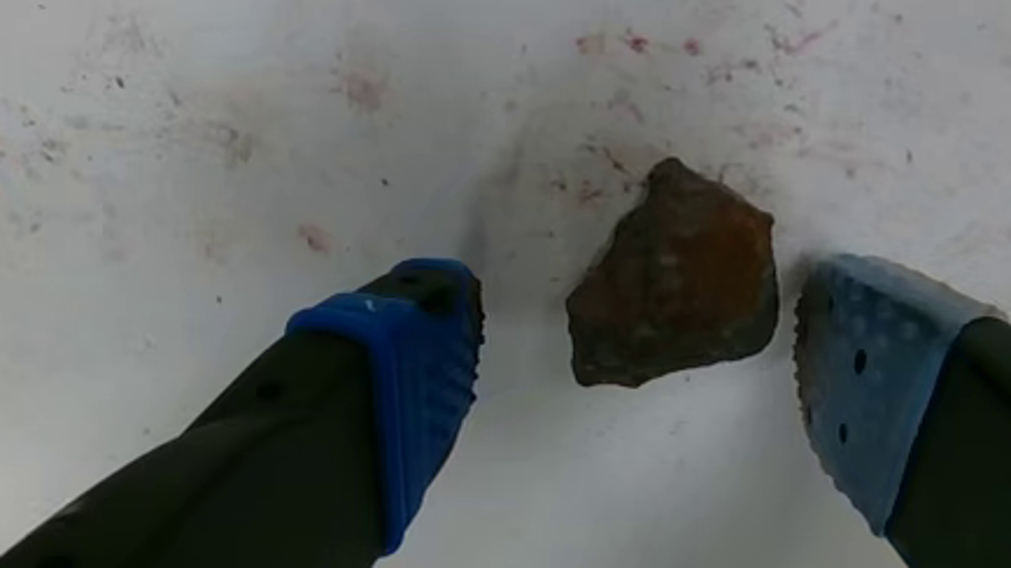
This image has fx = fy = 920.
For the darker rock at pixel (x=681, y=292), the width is two centimetres.
